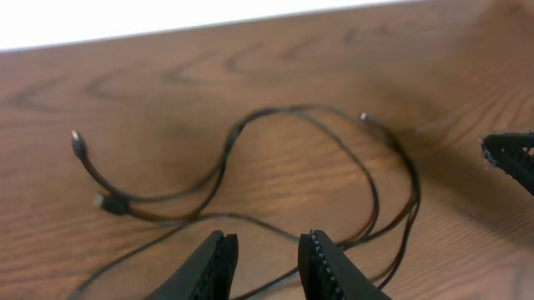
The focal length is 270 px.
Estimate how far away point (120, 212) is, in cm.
31.3
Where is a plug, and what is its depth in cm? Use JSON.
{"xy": [112, 203], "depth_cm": 31.6}
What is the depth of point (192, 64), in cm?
43.3
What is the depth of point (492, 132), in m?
0.464
